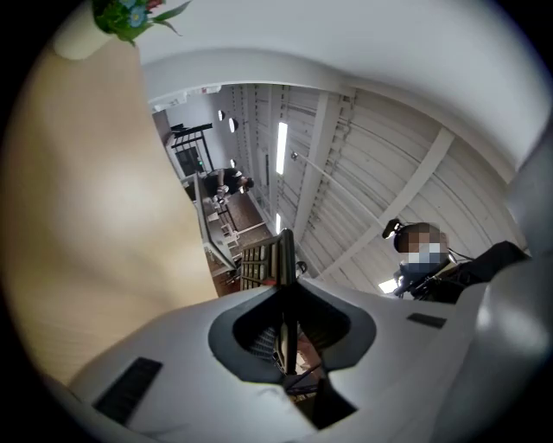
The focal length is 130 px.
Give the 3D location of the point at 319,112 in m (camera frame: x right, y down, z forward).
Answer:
(0.511, -1.641, 1.692)

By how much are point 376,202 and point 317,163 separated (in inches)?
49.05

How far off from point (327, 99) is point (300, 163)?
5.154ft

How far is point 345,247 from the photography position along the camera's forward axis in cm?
271.1

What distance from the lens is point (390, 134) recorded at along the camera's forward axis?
48.85 inches

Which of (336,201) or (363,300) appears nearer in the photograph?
(363,300)

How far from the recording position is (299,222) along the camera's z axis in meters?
3.67

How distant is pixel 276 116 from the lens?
290.8 cm

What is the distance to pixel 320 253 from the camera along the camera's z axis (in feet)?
11.80

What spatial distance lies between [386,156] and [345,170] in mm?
777

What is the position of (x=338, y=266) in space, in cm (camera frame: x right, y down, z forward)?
(121.8, 117.3, 284.7)

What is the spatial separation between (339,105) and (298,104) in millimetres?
1172

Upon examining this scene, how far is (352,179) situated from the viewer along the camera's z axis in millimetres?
2065

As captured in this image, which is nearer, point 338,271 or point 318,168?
point 318,168

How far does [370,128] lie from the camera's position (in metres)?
1.44

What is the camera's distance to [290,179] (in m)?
3.53

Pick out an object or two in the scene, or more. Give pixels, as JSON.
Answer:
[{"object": "calculator", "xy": [284, 260]}]

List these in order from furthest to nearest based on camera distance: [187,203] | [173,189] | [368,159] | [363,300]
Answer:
[368,159] > [187,203] > [173,189] > [363,300]
